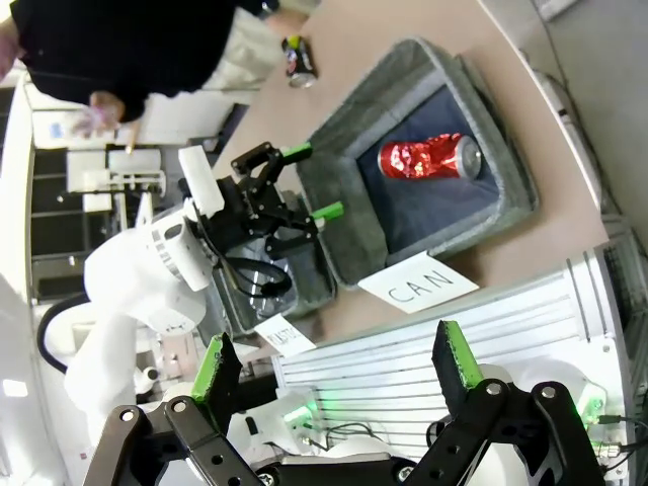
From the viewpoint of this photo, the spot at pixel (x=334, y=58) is 613 millimeters away.
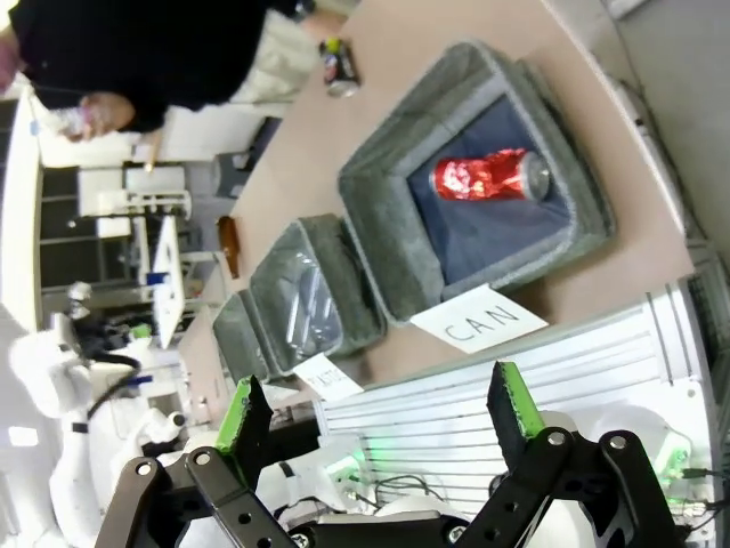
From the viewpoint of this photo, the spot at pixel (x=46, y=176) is 3989 millimeters away.
